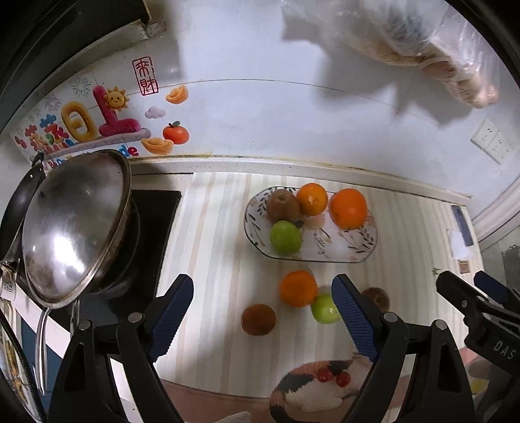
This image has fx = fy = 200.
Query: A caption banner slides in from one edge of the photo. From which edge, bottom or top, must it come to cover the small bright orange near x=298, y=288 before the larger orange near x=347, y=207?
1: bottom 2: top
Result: 1: bottom
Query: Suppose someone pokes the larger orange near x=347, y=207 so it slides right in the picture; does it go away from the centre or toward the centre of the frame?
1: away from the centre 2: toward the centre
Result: 1: away from the centre
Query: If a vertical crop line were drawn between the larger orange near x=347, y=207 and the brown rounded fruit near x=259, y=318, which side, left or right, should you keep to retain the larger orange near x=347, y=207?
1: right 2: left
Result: 1: right
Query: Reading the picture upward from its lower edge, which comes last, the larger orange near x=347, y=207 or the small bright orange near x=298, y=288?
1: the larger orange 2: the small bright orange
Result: 1: the larger orange
